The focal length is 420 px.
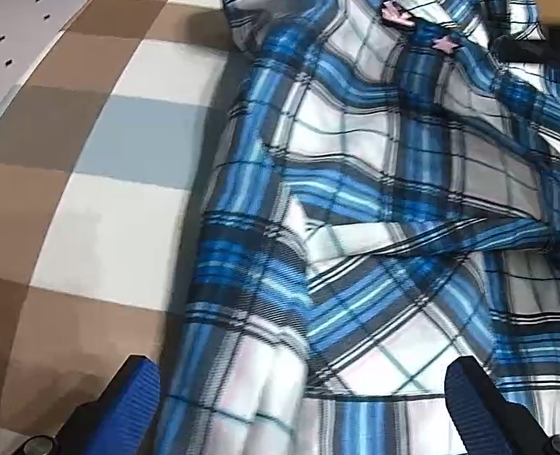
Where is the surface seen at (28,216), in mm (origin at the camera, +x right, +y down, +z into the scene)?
(-115, -7, 165)

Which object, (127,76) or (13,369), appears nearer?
(13,369)

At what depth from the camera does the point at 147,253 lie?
171 mm

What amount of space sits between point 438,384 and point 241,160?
0.13 meters

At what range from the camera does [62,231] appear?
166mm

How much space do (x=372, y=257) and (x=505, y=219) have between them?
3.44 inches

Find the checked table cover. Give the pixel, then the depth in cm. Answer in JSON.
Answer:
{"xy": [46, 171], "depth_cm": 18.0}

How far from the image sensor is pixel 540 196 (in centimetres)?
22.7

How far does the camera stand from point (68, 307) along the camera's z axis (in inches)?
5.90

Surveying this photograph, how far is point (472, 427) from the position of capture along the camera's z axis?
8.6cm

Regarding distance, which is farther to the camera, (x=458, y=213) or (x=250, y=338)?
(x=458, y=213)

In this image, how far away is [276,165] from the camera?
0.19 metres

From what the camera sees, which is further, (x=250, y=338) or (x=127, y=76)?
(x=127, y=76)

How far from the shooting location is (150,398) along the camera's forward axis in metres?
0.10

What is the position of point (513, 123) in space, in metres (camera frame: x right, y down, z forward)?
(0.173, -0.081, 0.270)

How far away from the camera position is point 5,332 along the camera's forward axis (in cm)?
13.6

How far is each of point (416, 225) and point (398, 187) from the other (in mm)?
23

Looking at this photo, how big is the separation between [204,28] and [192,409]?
254mm
